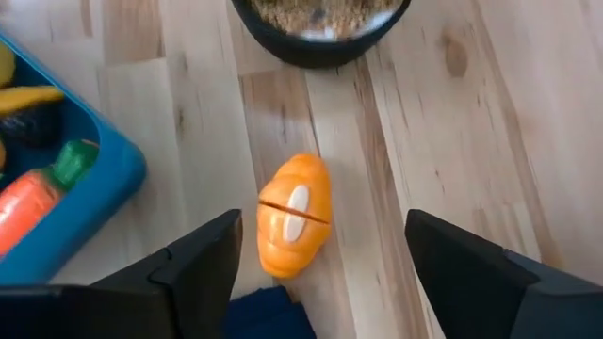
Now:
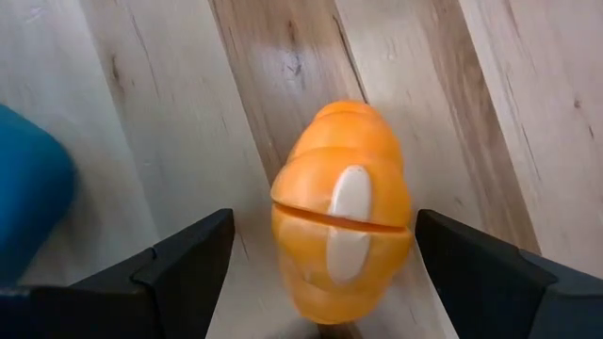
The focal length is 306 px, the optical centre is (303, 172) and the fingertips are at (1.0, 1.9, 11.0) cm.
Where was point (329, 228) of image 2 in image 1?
[285, 213]
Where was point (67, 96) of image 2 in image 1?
[150, 127]
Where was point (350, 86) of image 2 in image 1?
[312, 145]
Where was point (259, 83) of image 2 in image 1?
[261, 136]
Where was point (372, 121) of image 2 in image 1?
[317, 166]
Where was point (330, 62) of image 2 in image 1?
[302, 131]
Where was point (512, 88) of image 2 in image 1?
[402, 159]
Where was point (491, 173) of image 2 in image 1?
[385, 205]
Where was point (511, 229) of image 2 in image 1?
[394, 239]
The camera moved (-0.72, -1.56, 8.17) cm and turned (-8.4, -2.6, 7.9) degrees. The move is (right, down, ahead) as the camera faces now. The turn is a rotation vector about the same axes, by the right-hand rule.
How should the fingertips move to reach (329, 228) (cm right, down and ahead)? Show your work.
In image 1: (285, 213)
Lens distortion: small
With the camera's turn undone = (285, 213) rotated by (8.4, 2.6, -7.9) degrees = (302, 169)
Shift in y = 169 - 228 = -59 px
Pixels from centre = 169 - 172 = -3 px
Depth = (focal length × move down - pixels from centre × move ahead) / shift = (306 × (-1.56) - (-3) × 8.17) / (-59) = (-477.36 - (-24.51)) / (-59) = -452.85 / (-59) = 7.7 cm
Right of the camera = (x - centre x) × depth / focal length = (329 - 303) × 7.7 / 306 = 0.7 cm
Down from the camera = (y - centre y) × depth / focal length = (228 - 172) × 7.7 / 306 = 1.4 cm
From the fingertips = (right, down, depth) - fingertips = (0.7, 1.4, 7.7) - (1.0, 1.9, 11.0) = (-0.3, -0.5, -3.3) cm
Between the fingers? maybe
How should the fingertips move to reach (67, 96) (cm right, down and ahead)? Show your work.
In image 1: (150, 127)
Lens distortion: small
With the camera's turn undone = (150, 127) rotated by (8.4, 2.6, -7.9) degrees = (155, 102)
Shift in x = 155 - 67 = 88 px
Pixels from centre = 155 - 303 = -148 px
Depth = (focal length × move right - pixels from centre × move ahead) / shift = (306 × (-0.72) - (-148) × 8.17) / 88 = (-220.32 - (-1209.16)) / 88 = 988.84 / 88 = 11.2 cm
Right of the camera ≈ -8.8 cm
Down from the camera ≈ -2.8 cm
From the fingertips = (right, down, depth) - fingertips = (-8.8, -2.8, 11.2) - (1.0, 1.9, 11.0) = (-9.8, -4.7, 0.2) cm
Between the fingers? no
